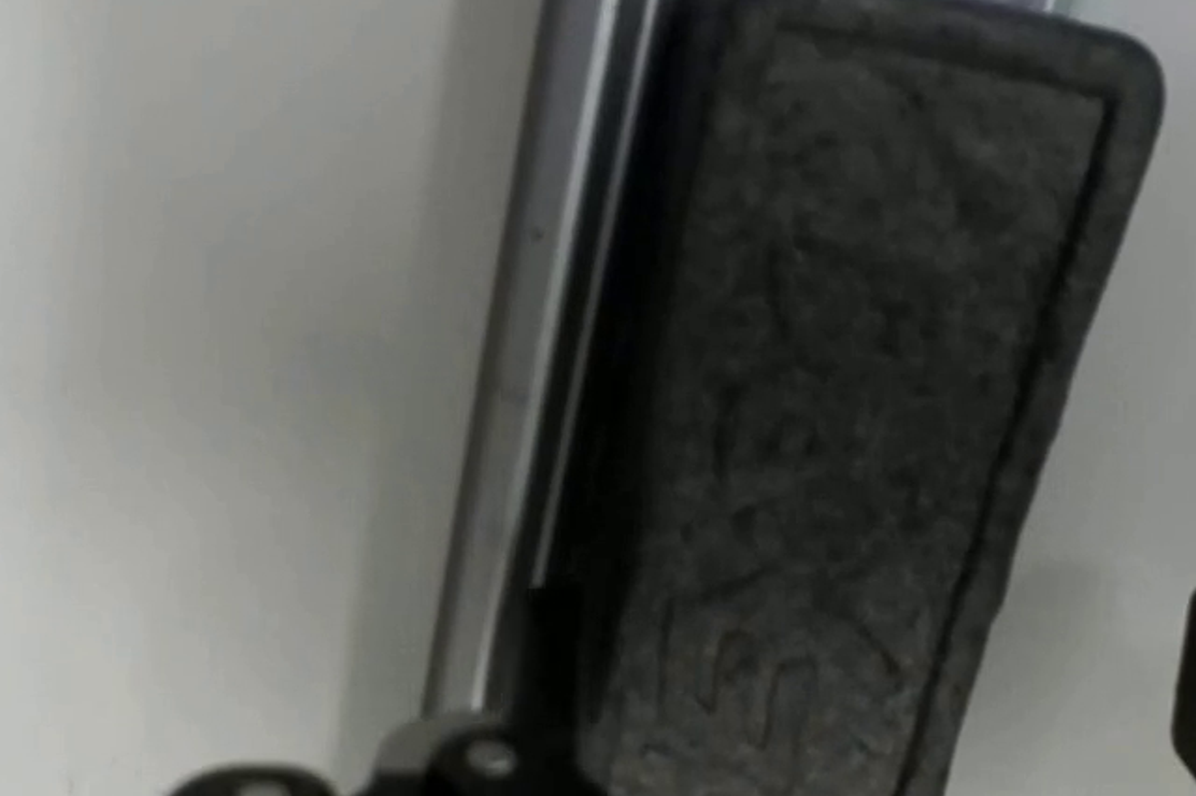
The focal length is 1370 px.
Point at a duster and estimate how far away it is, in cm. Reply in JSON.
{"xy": [864, 389], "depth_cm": 15.8}
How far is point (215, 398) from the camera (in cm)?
28.8
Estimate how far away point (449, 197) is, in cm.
24.6
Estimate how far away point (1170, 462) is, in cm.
19.7
